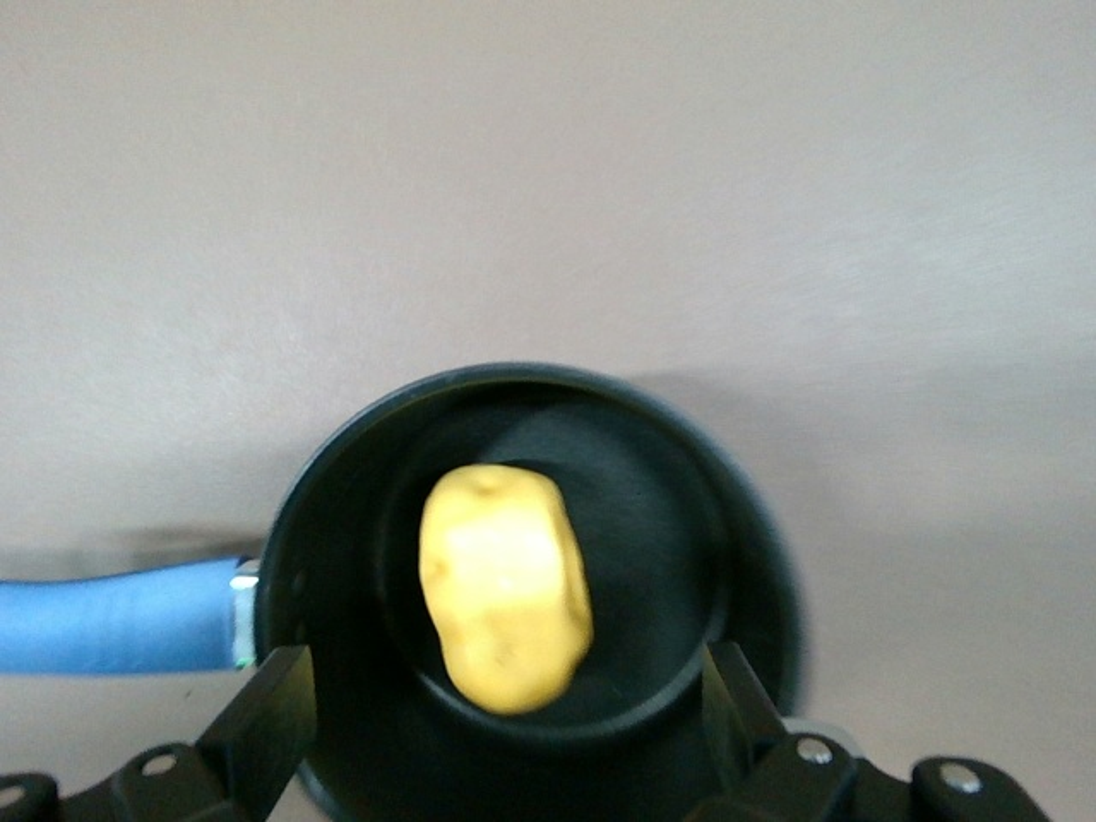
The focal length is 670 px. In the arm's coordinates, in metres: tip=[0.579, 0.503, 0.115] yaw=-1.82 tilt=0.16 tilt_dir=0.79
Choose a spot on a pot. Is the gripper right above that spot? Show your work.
Pot: pixel (345, 497)
Where the gripper would land: (539, 589)
Gap right in the picture ≈ -0.073 m
Gap up in the picture ≈ 0.028 m
Picture right, in the arm's axes = (cos(yaw), sin(yaw)) = (cos(-1.82), sin(-1.82)) = (-0.247, -0.969)
Picture up, in the arm's axes = (-sin(yaw), cos(yaw)) = (0.969, -0.247)
Move = gap right · picture right + gap up · picture up = -0.073 · (-0.247, -0.969) + 0.028 · (0.969, -0.247) = (0.045, 0.064) m
Target = tip + move = (0.579, 0.503) + (0.045, 0.064) = (0.624, 0.567) m
Distance to move = √(0.045² + 0.064²) = 0.078 m
Lined up (within 0.02 m)? 0.078 ≥ 0.02, so no
